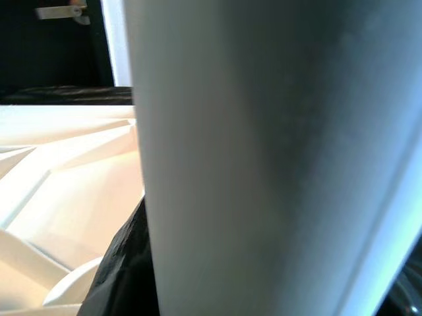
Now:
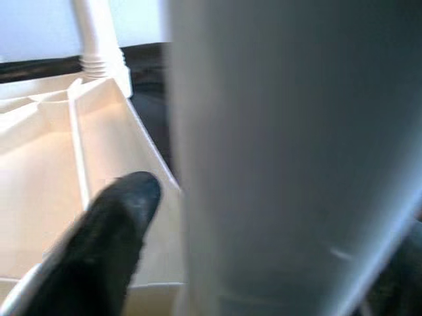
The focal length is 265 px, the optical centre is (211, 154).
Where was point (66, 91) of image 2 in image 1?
hidden
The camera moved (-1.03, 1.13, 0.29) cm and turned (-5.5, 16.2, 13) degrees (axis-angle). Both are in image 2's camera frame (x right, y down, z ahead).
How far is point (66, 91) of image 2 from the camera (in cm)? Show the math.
Same point in image 1: hidden, so can't triangulate
Depth ≈ 26.4 cm
